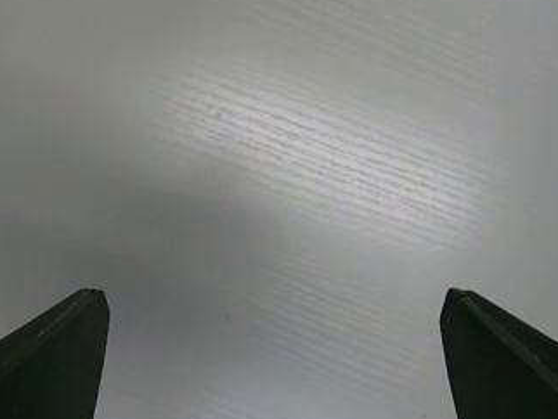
the point at (246, 167) depth (from camera) ... 331 millimeters.
point-to-point distance the point at (437, 137)–the point at (392, 71) ... 40 millimeters.
depth of the point at (392, 71) ... 334 millimeters.
the point at (172, 199) distance from viewpoint ... 330 millimeters.
viewer distance to the point at (437, 137) ... 338 millimeters.
distance the point at (172, 199) to the point at (139, 255) ... 31 millimeters.
